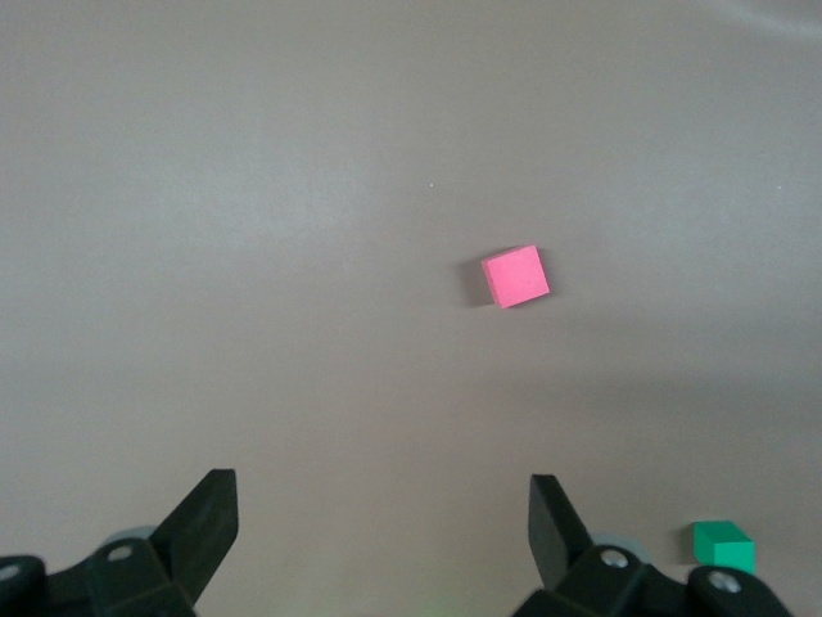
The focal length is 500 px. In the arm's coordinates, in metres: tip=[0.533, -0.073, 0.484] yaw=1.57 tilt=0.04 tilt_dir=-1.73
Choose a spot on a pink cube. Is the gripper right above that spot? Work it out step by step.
Pink cube: at (515, 273)
Spot straight below the gripper: (421, 330)
Offset right in the picture ≈ 0.113 m
Offset up in the picture ≈ 0.072 m
Picture right, in the arm's axes = (cos(yaw), sin(yaw)) = (cos(1.57), sin(1.57)) = (0.001, 1.000)
Picture up, in the arm's axes = (-sin(yaw), cos(yaw)) = (-1.000, 0.001)
Move = offset right × picture right + offset up × picture up = 0.113 × (0.001, 1.000) + 0.072 × (-1.000, 0.001) = (-0.072, 0.113) m
New position = tip + move = (0.533, -0.073) + (-0.072, 0.113) = (0.461, 0.040) m
Distance to move = √((-0.072)² + 0.113²) = 0.134 m
Lined up (within 0.02 m)? 0.134 ≥ 0.02, so no
